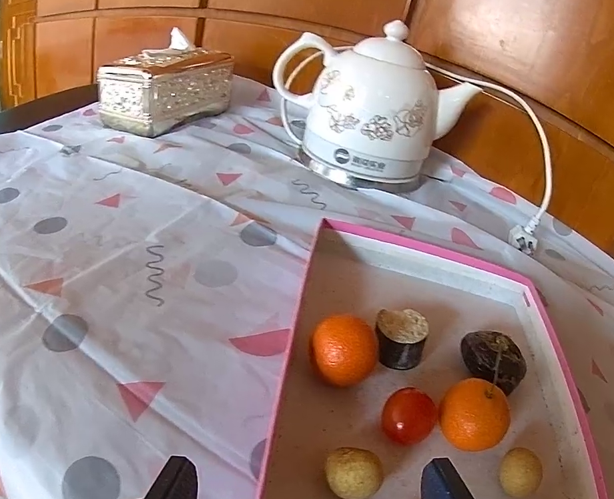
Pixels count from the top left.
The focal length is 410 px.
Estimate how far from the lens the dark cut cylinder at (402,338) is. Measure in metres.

0.227

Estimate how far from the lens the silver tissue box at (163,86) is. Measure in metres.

0.476

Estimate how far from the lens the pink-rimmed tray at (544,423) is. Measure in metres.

0.222

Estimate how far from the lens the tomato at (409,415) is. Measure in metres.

0.184

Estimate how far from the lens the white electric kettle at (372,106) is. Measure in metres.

0.409

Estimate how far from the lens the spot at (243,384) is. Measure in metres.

0.210

